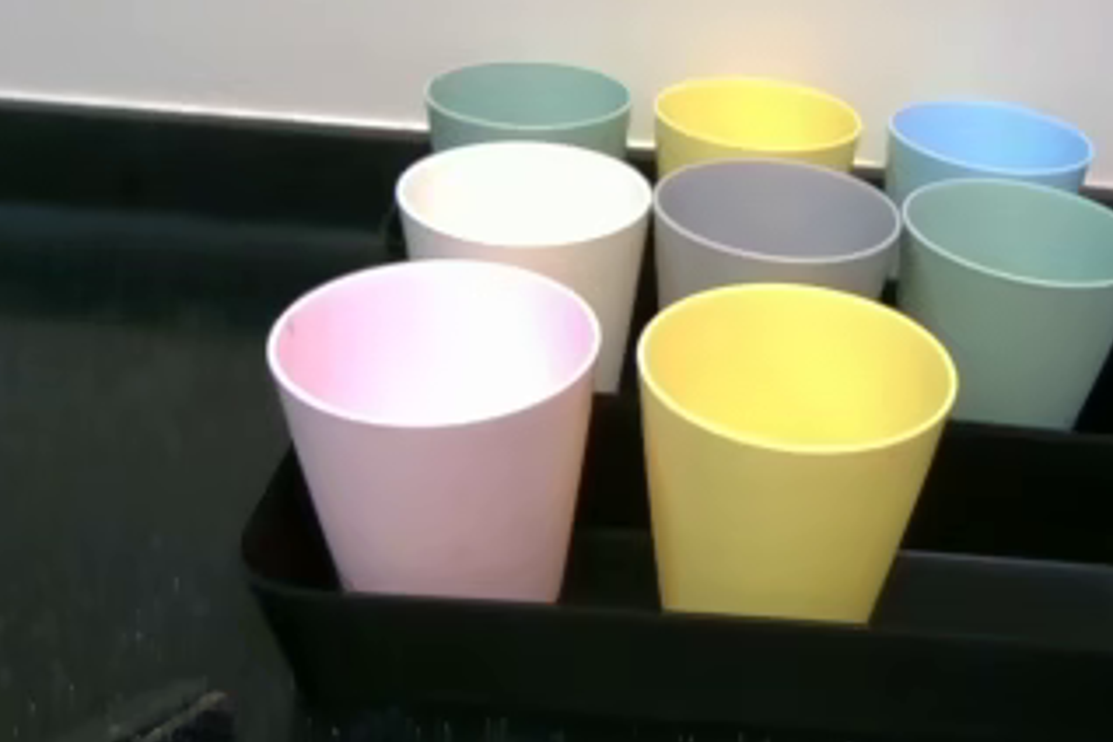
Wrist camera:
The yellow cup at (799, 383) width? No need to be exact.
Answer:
6cm
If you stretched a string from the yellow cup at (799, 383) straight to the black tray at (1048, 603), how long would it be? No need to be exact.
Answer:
10cm
